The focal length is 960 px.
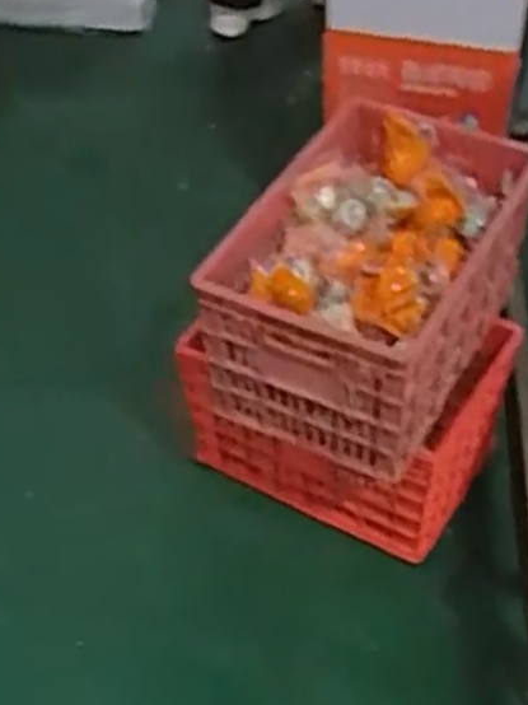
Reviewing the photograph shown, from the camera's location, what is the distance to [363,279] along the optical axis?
4.365 ft

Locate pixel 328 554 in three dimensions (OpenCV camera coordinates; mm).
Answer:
(117, 362, 1688)

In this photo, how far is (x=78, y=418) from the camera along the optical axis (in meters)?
2.314

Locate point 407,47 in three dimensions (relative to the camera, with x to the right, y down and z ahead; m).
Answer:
(0.238, -0.485, 1.661)

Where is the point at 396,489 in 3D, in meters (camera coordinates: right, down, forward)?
(0.206, 0.212, 1.467)

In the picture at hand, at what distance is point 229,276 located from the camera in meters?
1.385

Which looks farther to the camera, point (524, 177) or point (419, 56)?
point (419, 56)

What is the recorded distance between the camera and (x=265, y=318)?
1.263 metres

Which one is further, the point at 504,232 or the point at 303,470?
the point at 303,470

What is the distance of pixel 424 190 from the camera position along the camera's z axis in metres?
1.432

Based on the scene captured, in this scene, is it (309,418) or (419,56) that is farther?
(419,56)

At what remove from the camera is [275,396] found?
132.7cm

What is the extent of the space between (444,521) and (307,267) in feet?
1.658

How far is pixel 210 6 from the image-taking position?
2.731 meters

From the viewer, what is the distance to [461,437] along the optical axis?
1.402m

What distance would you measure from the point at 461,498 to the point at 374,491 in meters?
0.152

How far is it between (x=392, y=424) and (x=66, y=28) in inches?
75.53

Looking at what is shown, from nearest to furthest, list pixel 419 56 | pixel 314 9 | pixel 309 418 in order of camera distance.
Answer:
pixel 309 418, pixel 419 56, pixel 314 9

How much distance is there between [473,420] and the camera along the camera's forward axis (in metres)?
1.423

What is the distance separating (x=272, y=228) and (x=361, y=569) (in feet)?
2.032

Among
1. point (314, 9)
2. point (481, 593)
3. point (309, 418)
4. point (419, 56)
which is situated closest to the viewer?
point (309, 418)

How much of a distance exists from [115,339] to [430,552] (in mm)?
908

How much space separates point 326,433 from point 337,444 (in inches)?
1.22
